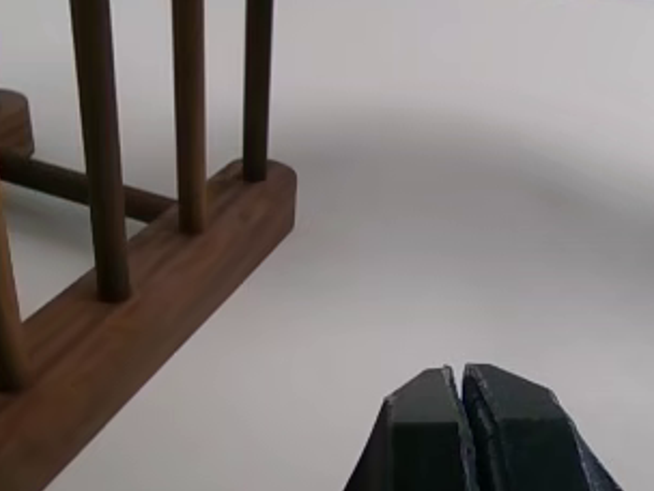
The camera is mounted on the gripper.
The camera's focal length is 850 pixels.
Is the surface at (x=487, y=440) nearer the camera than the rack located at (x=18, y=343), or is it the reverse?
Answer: the surface at (x=487, y=440)
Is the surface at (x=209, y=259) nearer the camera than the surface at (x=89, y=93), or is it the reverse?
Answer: the surface at (x=89, y=93)
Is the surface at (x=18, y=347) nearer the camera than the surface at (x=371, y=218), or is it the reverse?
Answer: the surface at (x=18, y=347)
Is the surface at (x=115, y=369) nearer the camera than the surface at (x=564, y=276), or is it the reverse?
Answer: the surface at (x=115, y=369)
